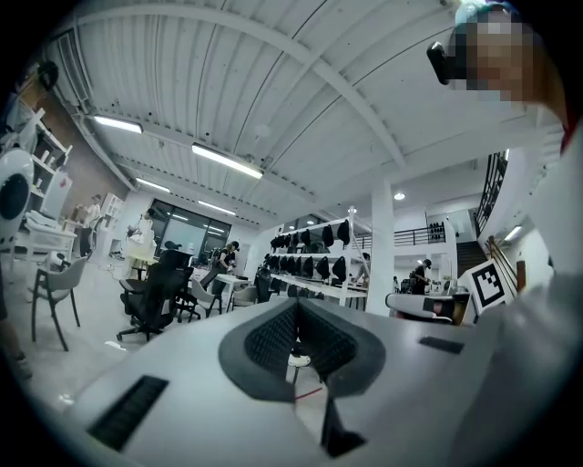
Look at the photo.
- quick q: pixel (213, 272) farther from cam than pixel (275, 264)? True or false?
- false
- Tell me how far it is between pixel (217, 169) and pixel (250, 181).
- roughly 0.8 meters
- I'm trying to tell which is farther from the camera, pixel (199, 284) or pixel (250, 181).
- pixel (250, 181)
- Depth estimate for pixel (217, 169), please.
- roughly 2.6 meters
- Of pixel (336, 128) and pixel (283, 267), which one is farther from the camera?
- pixel (283, 267)
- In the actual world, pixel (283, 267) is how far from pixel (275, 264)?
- roughly 0.3 meters
